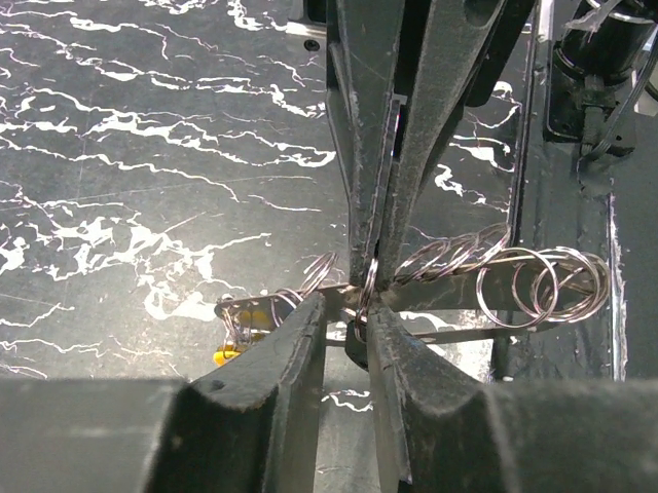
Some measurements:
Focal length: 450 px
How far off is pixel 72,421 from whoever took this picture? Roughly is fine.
3 centimeters.

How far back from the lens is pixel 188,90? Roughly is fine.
38 centimeters.

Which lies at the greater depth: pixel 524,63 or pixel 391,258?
Pixel 524,63.

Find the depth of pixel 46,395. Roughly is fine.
3 centimeters.

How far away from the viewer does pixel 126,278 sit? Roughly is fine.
29 centimeters.

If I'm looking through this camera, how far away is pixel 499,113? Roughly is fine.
36 centimeters.

